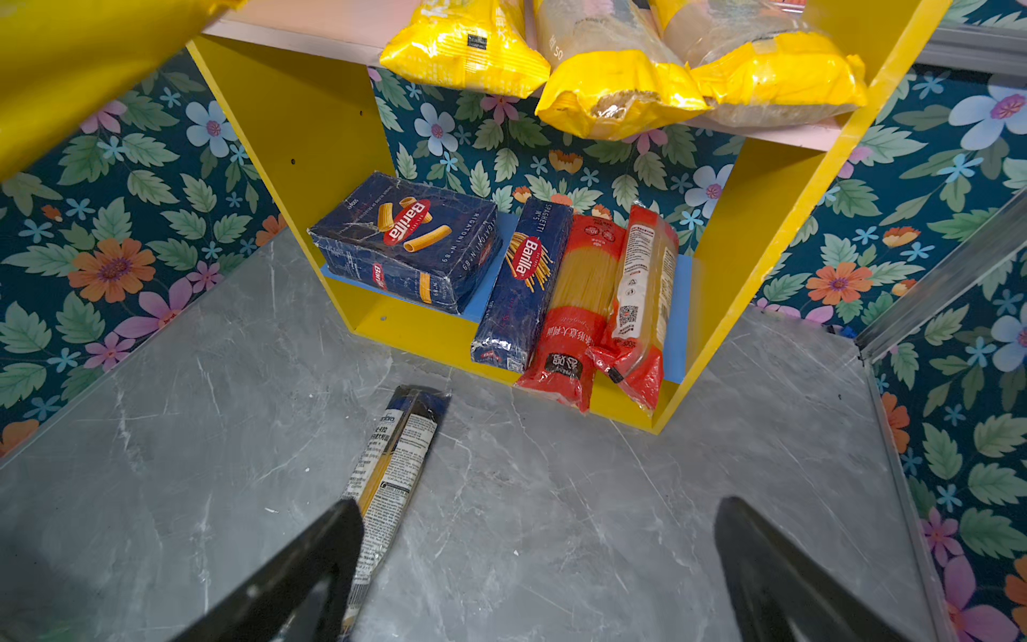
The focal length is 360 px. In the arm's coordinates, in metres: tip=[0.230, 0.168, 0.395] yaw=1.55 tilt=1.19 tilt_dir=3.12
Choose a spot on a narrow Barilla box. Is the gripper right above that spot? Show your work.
Narrow Barilla box: at (522, 284)
Spot straight below the gripper: (533, 615)
Gap right in the image ≈ -0.011 m
Gap up in the image ≈ 0.277 m
Image right, in the arm's axes = (cos(yaw), sin(yaw)) = (cos(1.55), sin(1.55)) = (0.021, 1.000)
Image up, in the arm's axes = (-sin(yaw), cos(yaw)) = (-1.000, 0.021)
Move = gap right * image right + gap up * image up = -0.011 * (0.021, 1.000) + 0.277 * (-1.000, 0.021) = (-0.277, -0.005) m
New position = tip + move = (0.230, 0.168) + (-0.277, -0.005) = (-0.047, 0.163) m
Distance to move = sqrt((-0.277)^2 + (-0.005)^2) = 0.277 m
Lined up (within 0.02 m)? 0.277 >= 0.02, so no
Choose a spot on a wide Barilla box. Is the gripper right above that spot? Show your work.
Wide Barilla box: at (405, 238)
Spot straight below the gripper: (533, 615)
Gap right in the image ≈ -0.154 m
Gap up in the image ≈ 0.327 m
Image right, in the arm's axes = (cos(yaw), sin(yaw)) = (cos(1.55), sin(1.55)) = (0.021, 1.000)
Image up, in the arm's axes = (-sin(yaw), cos(yaw)) = (-1.000, 0.021)
Move = gap right * image right + gap up * image up = -0.154 * (0.021, 1.000) + 0.327 * (-1.000, 0.021) = (-0.330, -0.147) m
New position = tip + move = (0.230, 0.168) + (-0.330, -0.147) = (-0.100, 0.021) m
Distance to move = sqrt((-0.330)^2 + (-0.147)^2) = 0.361 m
Lined up (within 0.02 m)? 0.361 >= 0.02, so no
